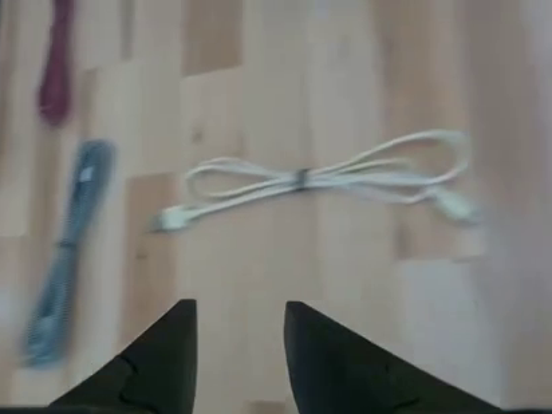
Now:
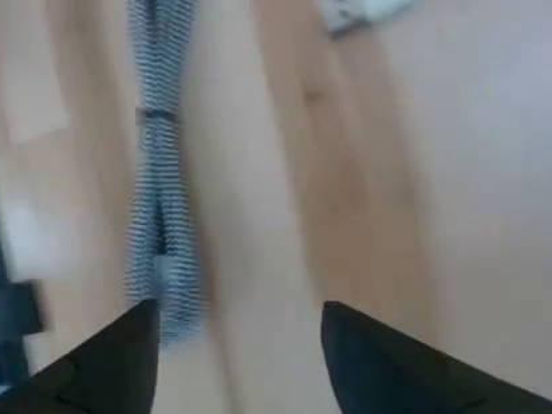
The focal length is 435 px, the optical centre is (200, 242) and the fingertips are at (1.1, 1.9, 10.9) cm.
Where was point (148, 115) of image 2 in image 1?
[62, 245]
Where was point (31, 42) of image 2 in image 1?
[21, 181]
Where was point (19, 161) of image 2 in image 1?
out of view
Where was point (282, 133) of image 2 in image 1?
[123, 270]
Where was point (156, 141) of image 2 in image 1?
[63, 258]
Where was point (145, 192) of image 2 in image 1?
[49, 283]
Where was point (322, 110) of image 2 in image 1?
[143, 264]
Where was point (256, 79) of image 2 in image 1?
[118, 241]
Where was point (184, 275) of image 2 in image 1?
[59, 330]
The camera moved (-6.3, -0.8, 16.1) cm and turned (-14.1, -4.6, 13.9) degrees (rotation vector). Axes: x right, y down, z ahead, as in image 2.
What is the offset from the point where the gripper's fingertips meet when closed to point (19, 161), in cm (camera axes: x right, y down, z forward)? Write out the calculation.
Match in image 1: out of view, so can't triangulate
Estimated depth ≈ 22.5 cm
Right of the camera = (x - centre x) × depth / focal length = (19 - 200) × 22.5 / 435 = -9.4 cm
Down from the camera = (y - centre y) × depth / focal length = (161 - 242) × 22.5 / 435 = -4.2 cm
Offset = (right, down, depth) - fingertips = (-9.4, -4.2, 22.5) - (1.1, 1.9, 10.9) = (-10.5, -6.1, 11.6) cm
Between the fingers? no
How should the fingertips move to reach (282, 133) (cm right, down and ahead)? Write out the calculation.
Match in image 1: (123, 270)
Lens distortion: small
Without the rotation = (123, 270) rotated by (14.1, 4.6, -13.9) degrees = (154, 177)
Shift in x = 154 - 282 = -128 px
Pixels from centre = 154 - 200 = -46 px
Depth = (focal length × move right - pixels from centre × move ahead) / shift = (435 × (-6.3) - (-46) × 16.1) / (-128) = (-2740.5 - (-740.6)) / (-128) = -1999.9 / (-128) = 15.6 cm
Right of the camera = (x - centre x) × depth / focal length = (282 - 200) × 15.6 / 435 = 2.9 cm
Down from the camera = (y - centre y) × depth / focal length = (133 - 242) × 15.6 / 435 = -3.9 cm
Offset = (right, down, depth) - fingertips = (2.9, -3.9, 15.6) - (1.1, 1.9, 10.9) = (1.8, -5.8, 4.7) cm
Between the fingers? no
